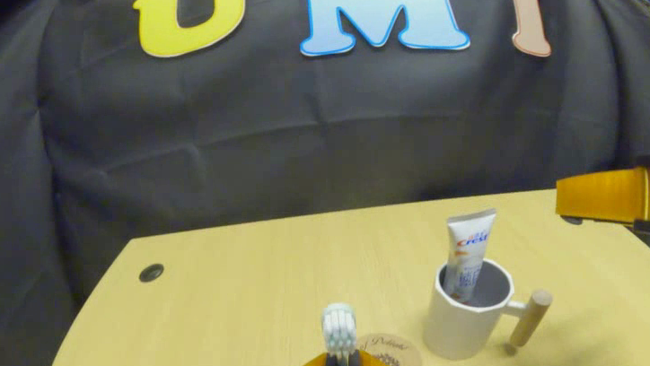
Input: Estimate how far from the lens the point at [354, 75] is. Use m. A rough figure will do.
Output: 0.70 m
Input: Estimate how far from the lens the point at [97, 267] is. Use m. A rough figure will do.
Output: 0.85 m
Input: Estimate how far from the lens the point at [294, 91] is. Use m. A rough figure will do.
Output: 0.71 m
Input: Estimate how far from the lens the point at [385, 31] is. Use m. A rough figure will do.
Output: 0.65 m
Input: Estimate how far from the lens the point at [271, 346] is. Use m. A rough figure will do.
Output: 0.34 m
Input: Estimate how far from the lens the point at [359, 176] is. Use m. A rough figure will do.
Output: 0.78 m
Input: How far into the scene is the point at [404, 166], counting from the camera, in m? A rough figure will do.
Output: 0.77 m
